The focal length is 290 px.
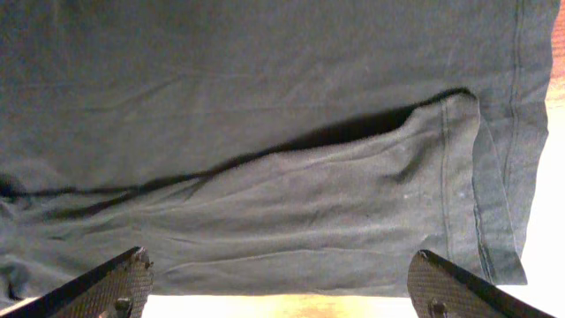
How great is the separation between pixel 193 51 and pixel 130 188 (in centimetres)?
15.7

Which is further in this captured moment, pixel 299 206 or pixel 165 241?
pixel 165 241

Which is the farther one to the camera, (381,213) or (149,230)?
(149,230)

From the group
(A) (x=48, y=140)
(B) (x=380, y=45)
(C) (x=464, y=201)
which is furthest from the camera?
(A) (x=48, y=140)

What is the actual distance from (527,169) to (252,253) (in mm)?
253

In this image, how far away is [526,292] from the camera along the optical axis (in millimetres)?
258

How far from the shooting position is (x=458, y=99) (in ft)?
0.723

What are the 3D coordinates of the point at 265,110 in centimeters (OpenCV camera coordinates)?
(-1.3, -4.1, 24.9)

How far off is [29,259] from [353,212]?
397mm

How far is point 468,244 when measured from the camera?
25.3cm

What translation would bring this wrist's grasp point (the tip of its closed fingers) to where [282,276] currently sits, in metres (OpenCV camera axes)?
(0.003, 0.088, 0.203)

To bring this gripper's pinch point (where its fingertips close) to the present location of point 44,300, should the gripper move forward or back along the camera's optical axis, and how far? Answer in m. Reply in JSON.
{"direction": "back", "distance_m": 0.035}

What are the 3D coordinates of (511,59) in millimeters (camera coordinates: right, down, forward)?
(169, -72, 207)

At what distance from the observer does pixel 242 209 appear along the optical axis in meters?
0.282

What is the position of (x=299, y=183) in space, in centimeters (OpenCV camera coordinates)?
(1.8, 2.3, 26.4)

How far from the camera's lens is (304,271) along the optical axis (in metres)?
0.292

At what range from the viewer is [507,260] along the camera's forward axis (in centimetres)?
25.1

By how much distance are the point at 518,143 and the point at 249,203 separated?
23.1cm

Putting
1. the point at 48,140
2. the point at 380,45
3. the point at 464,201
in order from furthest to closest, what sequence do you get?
1. the point at 48,140
2. the point at 464,201
3. the point at 380,45

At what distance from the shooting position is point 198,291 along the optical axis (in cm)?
32.3

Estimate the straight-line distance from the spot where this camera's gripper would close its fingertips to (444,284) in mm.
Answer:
48

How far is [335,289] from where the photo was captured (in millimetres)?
291

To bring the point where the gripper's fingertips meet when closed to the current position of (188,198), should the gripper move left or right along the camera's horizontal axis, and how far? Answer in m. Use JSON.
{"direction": "left", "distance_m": 0.092}

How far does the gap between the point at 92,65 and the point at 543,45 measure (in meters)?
0.367

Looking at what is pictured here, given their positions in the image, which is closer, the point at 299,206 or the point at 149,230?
the point at 299,206

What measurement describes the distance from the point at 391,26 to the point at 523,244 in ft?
0.711

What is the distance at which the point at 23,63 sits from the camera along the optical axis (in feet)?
0.904
